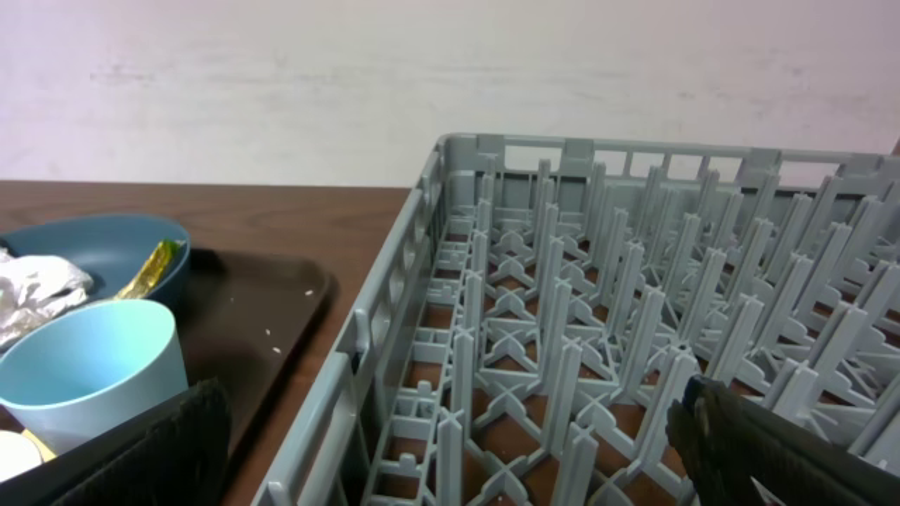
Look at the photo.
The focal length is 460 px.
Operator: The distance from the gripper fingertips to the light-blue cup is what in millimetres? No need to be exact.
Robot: 266 mm
